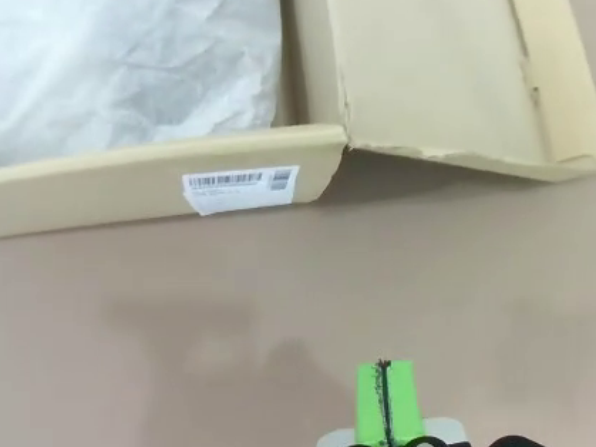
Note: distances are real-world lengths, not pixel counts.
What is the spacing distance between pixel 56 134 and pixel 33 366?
5.44 inches

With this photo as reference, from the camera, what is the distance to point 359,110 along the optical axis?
0.663 ft

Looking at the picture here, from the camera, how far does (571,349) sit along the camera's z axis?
1.033 feet

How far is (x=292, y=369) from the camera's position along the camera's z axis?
0.956ft

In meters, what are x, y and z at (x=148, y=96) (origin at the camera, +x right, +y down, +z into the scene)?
(-0.075, -0.063, 0.243)

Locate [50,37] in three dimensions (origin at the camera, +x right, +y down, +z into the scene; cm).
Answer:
(-12.6, -9.3, 22.8)

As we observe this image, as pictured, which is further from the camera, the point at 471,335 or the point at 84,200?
the point at 471,335

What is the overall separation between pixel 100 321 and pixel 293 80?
0.597 feet

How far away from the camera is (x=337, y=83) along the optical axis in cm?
20.0

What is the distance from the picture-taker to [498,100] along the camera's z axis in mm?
293

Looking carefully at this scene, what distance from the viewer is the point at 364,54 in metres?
0.211

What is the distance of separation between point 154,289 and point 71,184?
10.5cm

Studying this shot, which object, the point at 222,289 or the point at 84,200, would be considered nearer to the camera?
the point at 84,200

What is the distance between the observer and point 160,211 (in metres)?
0.274

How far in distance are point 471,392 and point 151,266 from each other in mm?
212

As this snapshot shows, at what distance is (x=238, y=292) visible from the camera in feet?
0.970

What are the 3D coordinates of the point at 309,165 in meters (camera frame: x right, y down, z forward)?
(0.005, -0.025, 0.219)

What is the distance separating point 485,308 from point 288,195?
0.152 m

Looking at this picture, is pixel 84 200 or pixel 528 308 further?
pixel 528 308

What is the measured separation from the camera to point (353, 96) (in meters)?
0.201

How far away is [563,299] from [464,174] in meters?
0.113
